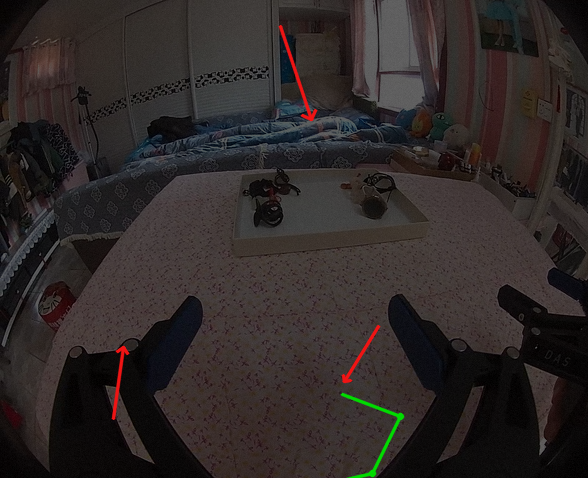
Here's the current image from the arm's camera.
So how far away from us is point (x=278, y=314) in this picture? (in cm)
25.6 cm.

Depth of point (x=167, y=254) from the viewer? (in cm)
33.9 cm.

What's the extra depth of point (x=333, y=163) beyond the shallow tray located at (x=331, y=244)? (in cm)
55.4 cm.

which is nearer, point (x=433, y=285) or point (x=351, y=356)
Point (x=351, y=356).

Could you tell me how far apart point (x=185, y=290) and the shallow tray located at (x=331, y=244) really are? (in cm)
22.5 cm.

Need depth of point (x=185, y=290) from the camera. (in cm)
28.2 cm.

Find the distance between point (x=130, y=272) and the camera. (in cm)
30.3 cm.

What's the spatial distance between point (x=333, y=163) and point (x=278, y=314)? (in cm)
77.2 cm.

